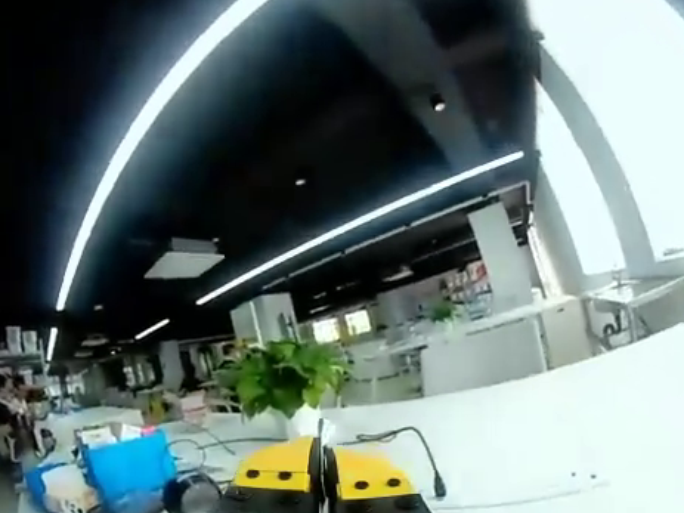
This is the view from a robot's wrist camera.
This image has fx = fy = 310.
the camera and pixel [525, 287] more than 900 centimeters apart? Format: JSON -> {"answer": false}
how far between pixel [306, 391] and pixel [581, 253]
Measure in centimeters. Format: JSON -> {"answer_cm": 357}
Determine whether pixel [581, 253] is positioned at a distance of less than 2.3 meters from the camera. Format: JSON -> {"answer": false}
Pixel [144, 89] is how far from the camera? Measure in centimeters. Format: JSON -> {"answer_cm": 160}
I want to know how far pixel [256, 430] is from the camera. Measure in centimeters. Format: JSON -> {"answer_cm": 98}
